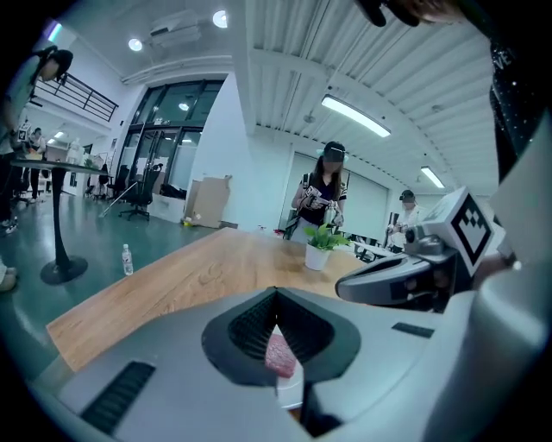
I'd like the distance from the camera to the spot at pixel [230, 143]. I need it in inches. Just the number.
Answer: 111.1
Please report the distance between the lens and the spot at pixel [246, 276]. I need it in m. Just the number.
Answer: 0.363
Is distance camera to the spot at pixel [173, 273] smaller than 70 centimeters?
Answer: yes
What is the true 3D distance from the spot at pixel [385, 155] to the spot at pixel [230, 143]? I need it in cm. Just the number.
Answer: 392.9
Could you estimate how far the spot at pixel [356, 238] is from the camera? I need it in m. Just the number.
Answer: 3.624
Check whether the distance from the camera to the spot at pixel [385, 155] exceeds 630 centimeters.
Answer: no
